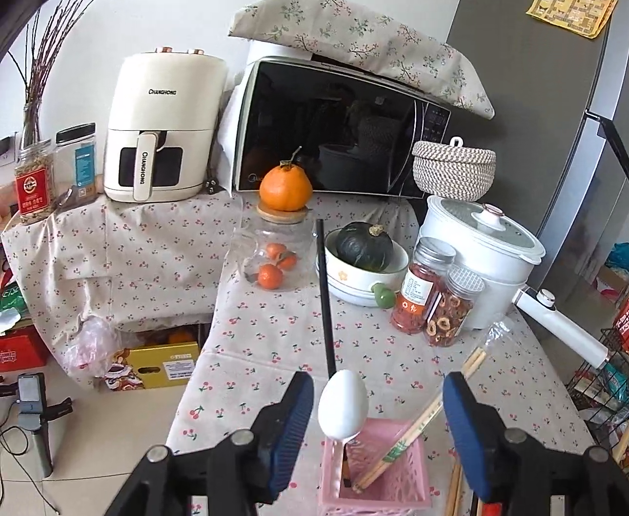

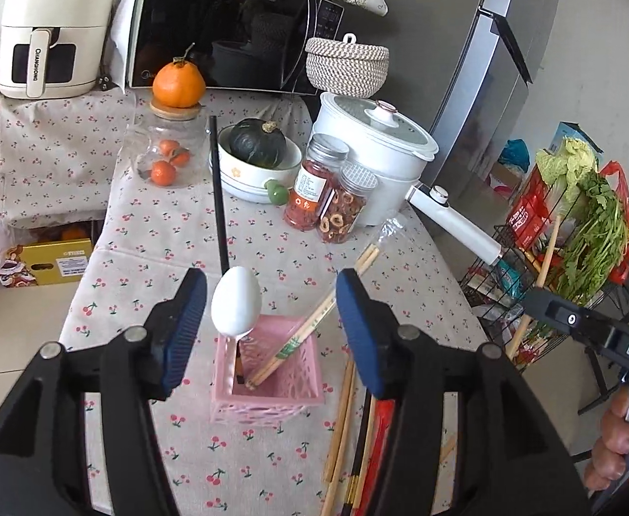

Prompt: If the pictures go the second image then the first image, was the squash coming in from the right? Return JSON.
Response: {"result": "no"}

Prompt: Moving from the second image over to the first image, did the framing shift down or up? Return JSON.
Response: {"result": "up"}

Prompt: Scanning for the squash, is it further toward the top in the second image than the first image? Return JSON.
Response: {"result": "yes"}

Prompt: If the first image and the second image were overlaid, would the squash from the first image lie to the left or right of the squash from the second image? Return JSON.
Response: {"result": "right"}

